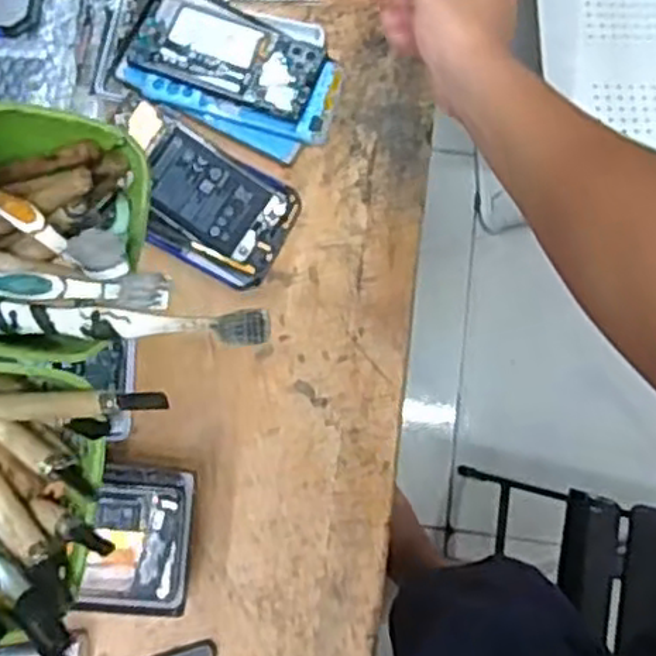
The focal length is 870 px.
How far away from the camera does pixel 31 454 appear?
0.372 meters

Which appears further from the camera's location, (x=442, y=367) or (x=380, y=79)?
(x=442, y=367)

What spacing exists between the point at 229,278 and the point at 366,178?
142 millimetres

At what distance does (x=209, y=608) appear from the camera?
70.3 centimetres

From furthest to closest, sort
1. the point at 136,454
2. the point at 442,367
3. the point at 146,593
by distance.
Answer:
the point at 442,367, the point at 136,454, the point at 146,593

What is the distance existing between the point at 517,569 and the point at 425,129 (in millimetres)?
501

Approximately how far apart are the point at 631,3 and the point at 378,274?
0.570m

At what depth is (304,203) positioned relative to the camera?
71.8 cm

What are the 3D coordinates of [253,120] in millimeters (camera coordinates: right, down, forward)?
(-61, -168, 686)

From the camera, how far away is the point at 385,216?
72.1cm

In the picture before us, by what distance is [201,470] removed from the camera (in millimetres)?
711

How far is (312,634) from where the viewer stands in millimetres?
705

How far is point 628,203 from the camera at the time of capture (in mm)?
421

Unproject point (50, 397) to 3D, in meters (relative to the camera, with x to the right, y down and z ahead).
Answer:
(-0.118, 0.028, 0.374)

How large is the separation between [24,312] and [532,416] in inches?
42.93

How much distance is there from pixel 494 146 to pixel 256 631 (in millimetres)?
416

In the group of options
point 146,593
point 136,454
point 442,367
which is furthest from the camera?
point 442,367

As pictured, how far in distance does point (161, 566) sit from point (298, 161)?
328 millimetres

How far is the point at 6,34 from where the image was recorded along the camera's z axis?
575 millimetres

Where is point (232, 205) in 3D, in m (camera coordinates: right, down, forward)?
(-0.078, -0.100, 0.695)

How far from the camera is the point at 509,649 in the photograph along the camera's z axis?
66.7 cm

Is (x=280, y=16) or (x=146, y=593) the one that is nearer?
(x=146, y=593)

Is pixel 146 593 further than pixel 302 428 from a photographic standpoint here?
No
